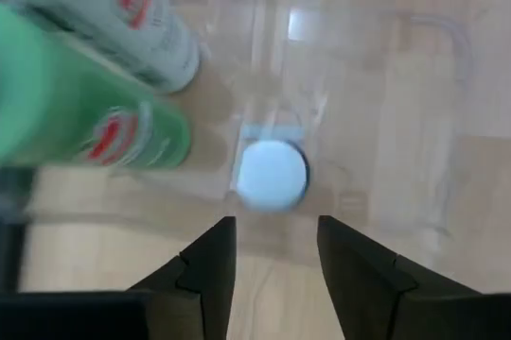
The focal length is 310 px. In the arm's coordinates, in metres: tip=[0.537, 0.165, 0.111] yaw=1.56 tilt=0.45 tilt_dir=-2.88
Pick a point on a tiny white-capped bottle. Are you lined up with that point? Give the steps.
Tiny white-capped bottle: pixel (272, 177)
Where the gripper would land: (281, 214)
Gap right in the image: about -0.001 m
Gap up in the image: about 0.017 m
Image right, in the arm's axes = (cos(yaw), sin(yaw)) = (cos(1.56), sin(1.56)) = (0.011, 1.000)
Image up, in the arm's axes = (-sin(yaw), cos(yaw)) = (-1.000, 0.011)
Move = gap right * image right + gap up * image up = -0.001 * (0.011, 1.000) + 0.017 * (-1.000, 0.011) = (-0.017, -0.001) m
New position = tip + move = (0.537, 0.165) + (-0.017, -0.001) = (0.520, 0.164) m
Length of the move = sqrt((-0.017)^2 + (-0.001)^2) = 0.017 m
Lined up (within 0.02 m)? 0.017 < 0.02, so yes
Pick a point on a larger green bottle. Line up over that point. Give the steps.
Larger green bottle: pixel (65, 124)
Where the gripper would land: (281, 214)
Gap right in the image: about -0.062 m
Gap up in the image: about 0.033 m
Image right, in the arm's axes = (cos(yaw), sin(yaw)) = (cos(1.56), sin(1.56)) = (0.011, 1.000)
Image up, in the arm's axes = (-sin(yaw), cos(yaw)) = (-1.000, 0.011)
Move = gap right * image right + gap up * image up = -0.062 * (0.011, 1.000) + 0.033 * (-1.000, 0.011) = (-0.034, -0.062) m
New position = tip + move = (0.537, 0.165) + (-0.034, -0.062) = (0.503, 0.103) m
Length of the move = sqrt((-0.034)^2 + (-0.062)^2) = 0.071 m
Lined up already (within 0.02 m)? 0.071 >= 0.02, so no
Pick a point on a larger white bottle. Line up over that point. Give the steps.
Larger white bottle: pixel (145, 42)
Where the gripper would land: (281, 214)
Gap right in the image: about -0.062 m
Gap up in the image: about 0.084 m
Image right, in the arm's axes = (cos(yaw), sin(yaw)) = (cos(1.56), sin(1.56)) = (0.011, 1.000)
Image up, in the arm's axes = (-sin(yaw), cos(yaw)) = (-1.000, 0.011)
Move = gap right * image right + gap up * image up = -0.062 * (0.011, 1.000) + 0.084 * (-1.000, 0.011) = (-0.085, -0.061) m
New position = tip + move = (0.537, 0.165) + (-0.085, -0.061) = (0.452, 0.104) m
Length of the move = sqrt((-0.085)^2 + (-0.061)^2) = 0.105 m
Lined up already (within 0.02 m)? 0.105 >= 0.02, so no
